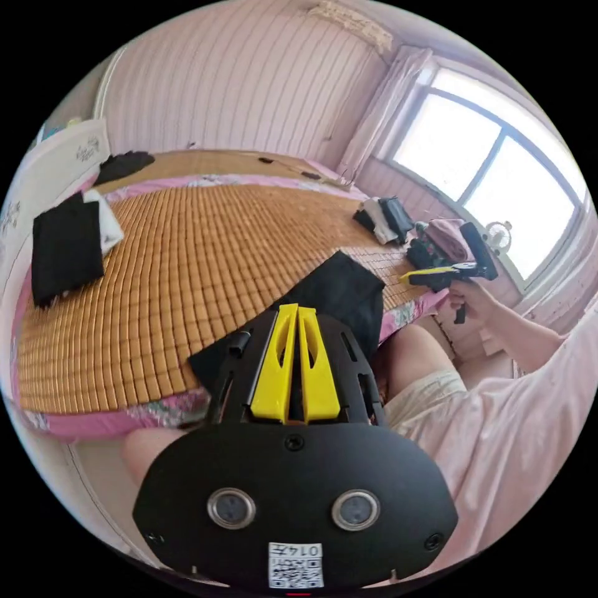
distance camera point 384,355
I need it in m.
about 0.57 m
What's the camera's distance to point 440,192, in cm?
about 129 cm
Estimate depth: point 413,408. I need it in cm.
about 28 cm
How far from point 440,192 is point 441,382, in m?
about 2.09 m
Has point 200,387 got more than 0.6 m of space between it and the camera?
no
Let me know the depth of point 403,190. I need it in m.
about 1.60 m
